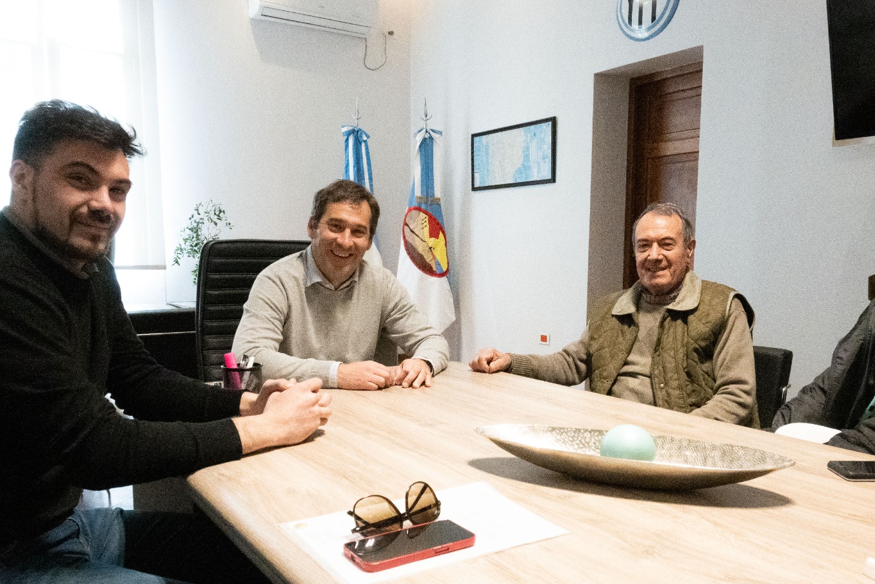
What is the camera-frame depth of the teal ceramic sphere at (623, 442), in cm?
108.6
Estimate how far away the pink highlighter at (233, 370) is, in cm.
168.3
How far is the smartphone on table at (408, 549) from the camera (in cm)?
84.1
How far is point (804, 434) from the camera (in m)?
1.69
